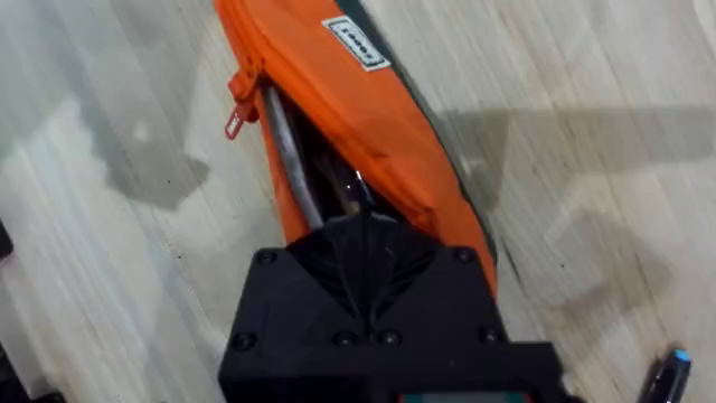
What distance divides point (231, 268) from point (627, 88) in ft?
0.928

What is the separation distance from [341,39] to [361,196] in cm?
8.3

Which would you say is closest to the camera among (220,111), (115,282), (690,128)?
(690,128)

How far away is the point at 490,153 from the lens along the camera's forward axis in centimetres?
25.0

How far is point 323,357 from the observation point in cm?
10.1

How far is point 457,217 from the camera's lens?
0.199 meters

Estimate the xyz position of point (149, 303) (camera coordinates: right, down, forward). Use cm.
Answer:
(-17.3, 8.8, 33.2)

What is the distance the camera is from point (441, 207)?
0.194m

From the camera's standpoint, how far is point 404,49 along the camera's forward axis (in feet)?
0.829

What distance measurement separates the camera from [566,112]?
0.236m

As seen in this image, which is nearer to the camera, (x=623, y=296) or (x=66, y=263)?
(x=623, y=296)

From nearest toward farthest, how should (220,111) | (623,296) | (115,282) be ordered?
(623,296) < (220,111) < (115,282)

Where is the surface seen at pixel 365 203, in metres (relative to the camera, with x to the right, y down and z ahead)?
(0.001, 0.004, 0.199)

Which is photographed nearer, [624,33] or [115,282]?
[624,33]

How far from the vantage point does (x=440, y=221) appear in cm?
19.2

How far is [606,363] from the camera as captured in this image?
0.828 feet

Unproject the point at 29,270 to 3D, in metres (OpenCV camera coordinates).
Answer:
(-0.292, 0.066, 0.358)

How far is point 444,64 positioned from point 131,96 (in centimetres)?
22.9

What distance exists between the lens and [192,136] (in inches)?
11.73

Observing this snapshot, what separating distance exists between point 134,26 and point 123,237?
0.531ft

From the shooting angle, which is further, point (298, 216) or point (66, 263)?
point (66, 263)

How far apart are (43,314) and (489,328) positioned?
409 mm

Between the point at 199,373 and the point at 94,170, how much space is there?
18.3 centimetres
